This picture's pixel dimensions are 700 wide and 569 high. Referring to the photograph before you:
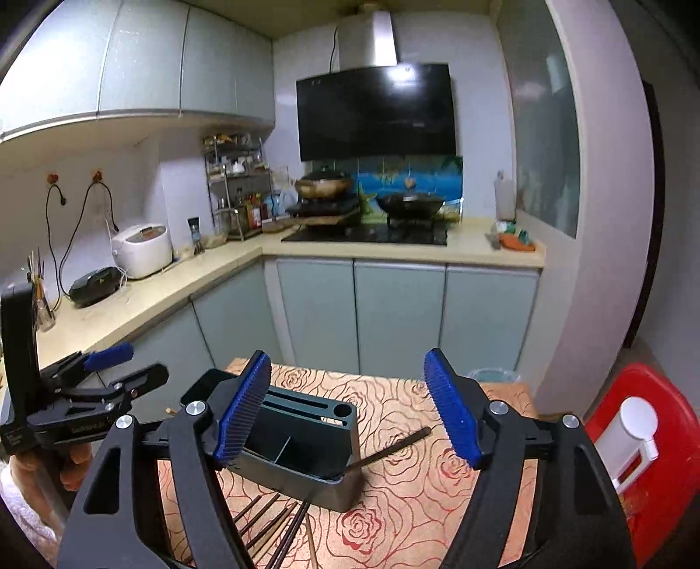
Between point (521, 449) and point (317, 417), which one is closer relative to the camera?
point (521, 449)

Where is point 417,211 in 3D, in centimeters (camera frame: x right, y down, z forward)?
(30.1, -32.7, 110.7)

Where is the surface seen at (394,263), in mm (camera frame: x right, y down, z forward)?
(180, -91, 1025)

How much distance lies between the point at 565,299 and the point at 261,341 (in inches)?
50.33

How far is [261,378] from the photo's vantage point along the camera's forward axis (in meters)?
0.104

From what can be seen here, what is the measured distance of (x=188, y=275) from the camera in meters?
0.886

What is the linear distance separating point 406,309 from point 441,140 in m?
0.851

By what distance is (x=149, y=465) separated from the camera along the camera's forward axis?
5.5 cm

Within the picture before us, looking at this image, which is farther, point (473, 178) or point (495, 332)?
point (473, 178)

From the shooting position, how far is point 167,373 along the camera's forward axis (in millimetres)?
171

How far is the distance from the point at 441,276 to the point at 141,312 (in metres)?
1.031

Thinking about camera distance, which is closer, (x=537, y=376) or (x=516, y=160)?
(x=537, y=376)

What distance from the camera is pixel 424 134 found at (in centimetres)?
115.4

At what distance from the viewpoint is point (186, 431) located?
0.061 meters

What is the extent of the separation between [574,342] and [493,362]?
45.7 cm

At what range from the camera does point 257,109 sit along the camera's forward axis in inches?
50.05

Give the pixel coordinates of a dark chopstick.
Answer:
[390, 449]

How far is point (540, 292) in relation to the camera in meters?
0.835
